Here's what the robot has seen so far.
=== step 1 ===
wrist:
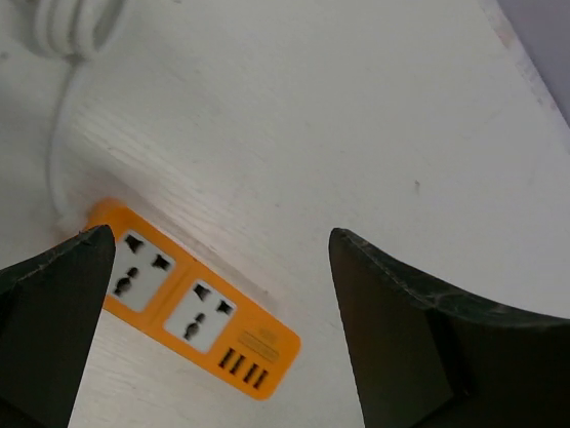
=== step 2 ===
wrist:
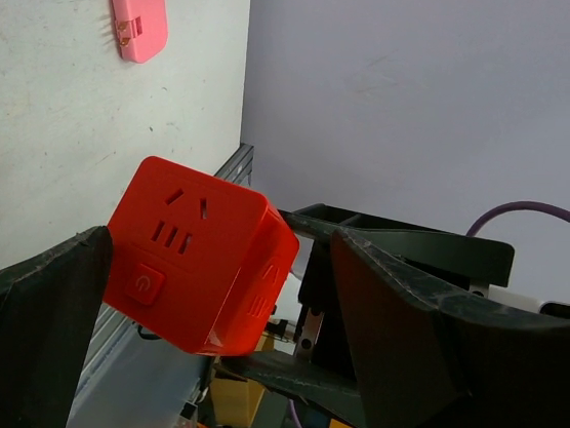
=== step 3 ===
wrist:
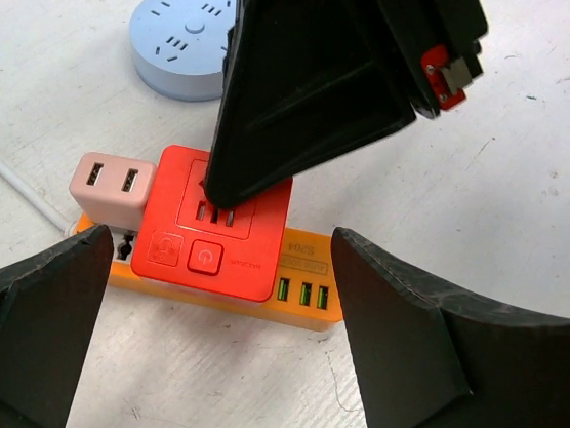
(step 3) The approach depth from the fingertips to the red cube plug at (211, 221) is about 0.016 m.
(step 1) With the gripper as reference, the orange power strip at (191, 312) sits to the left.
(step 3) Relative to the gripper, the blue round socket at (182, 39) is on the left.
